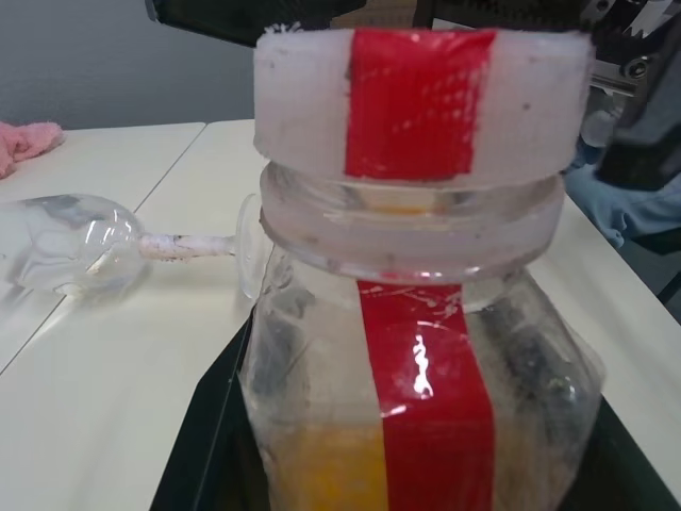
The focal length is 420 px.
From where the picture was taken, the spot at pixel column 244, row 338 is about 7.4 cm away.
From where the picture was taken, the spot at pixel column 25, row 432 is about 21.7 cm away.
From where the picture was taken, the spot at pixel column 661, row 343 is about 23.2 cm away.
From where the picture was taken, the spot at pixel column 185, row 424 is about 6.3 cm away.
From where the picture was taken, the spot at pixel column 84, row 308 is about 29.3 cm away.
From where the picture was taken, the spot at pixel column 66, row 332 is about 27.4 cm away.
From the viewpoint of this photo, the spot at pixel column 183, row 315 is 27.8 cm away.
